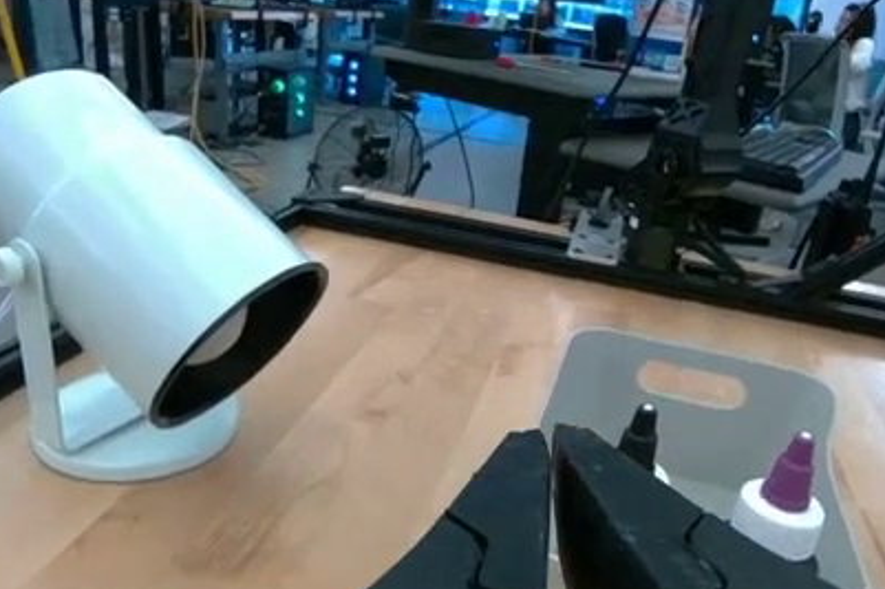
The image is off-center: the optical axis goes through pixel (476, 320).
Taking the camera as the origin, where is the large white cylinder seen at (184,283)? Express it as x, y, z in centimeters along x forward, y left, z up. (30.7, 12.5, 1.6)
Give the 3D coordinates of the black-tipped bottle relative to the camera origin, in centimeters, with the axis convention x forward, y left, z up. (23.8, -5.4, -3.8)
